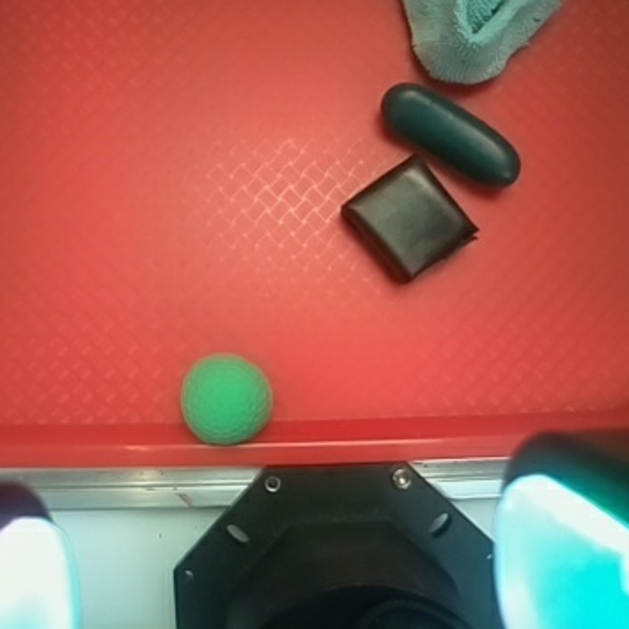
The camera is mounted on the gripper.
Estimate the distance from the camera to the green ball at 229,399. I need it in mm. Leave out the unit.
248
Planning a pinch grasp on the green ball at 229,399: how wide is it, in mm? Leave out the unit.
40
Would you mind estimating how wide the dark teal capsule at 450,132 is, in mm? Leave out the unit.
26
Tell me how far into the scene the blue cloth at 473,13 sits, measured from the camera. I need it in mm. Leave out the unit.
253
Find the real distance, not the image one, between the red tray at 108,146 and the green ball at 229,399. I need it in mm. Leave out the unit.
142
